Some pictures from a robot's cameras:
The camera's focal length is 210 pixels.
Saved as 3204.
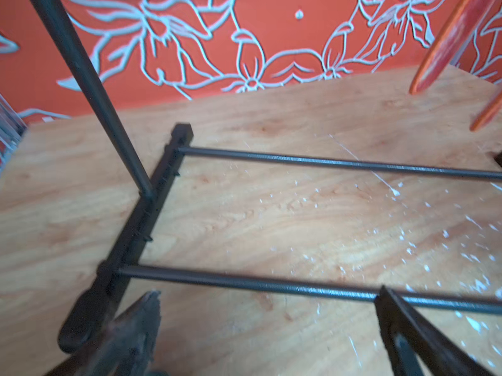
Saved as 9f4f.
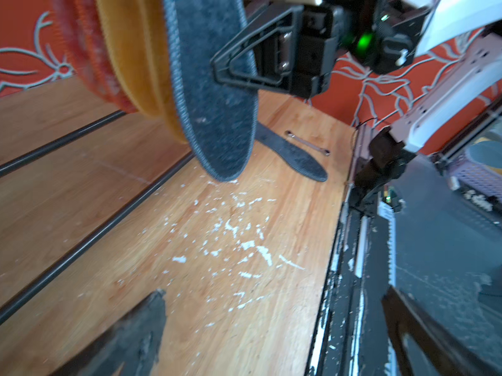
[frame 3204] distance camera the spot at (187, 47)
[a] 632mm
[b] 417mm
b
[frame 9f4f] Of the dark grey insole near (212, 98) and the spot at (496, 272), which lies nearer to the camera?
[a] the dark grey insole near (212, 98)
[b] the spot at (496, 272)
a
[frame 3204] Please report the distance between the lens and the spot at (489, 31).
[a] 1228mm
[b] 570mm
b
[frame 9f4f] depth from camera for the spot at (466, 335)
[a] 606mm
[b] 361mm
b
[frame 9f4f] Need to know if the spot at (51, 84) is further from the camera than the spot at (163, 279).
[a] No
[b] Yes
b
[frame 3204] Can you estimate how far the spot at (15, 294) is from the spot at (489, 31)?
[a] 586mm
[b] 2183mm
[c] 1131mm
c
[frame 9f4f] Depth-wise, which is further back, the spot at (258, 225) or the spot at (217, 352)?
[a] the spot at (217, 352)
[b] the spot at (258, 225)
b
